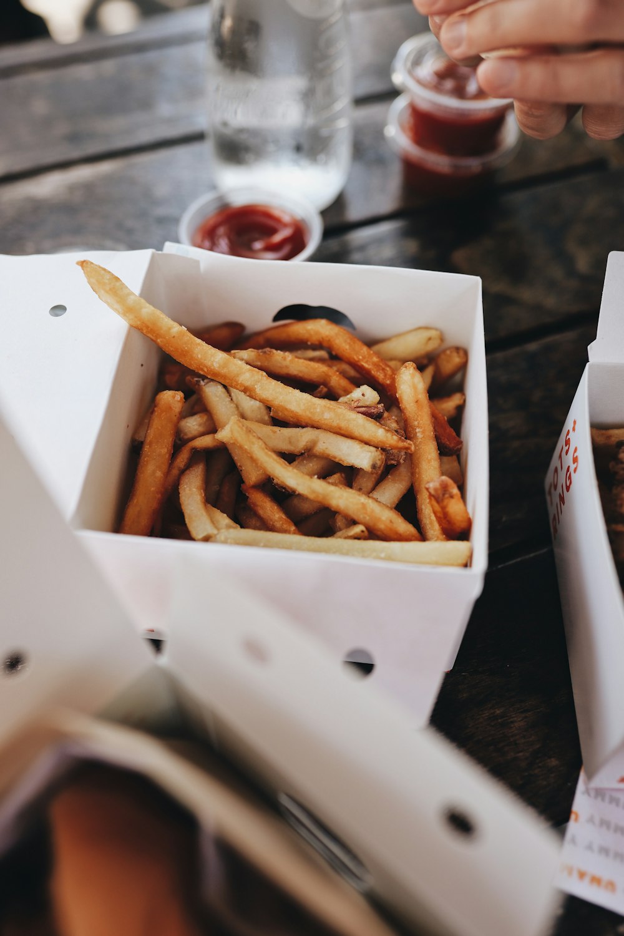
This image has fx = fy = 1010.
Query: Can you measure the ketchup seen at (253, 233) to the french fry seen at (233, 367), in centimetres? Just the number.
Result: 12.8
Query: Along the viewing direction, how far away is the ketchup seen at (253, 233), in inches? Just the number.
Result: 17.6
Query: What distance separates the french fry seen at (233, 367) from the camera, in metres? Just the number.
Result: 0.341
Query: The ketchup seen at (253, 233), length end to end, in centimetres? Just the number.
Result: 4.9
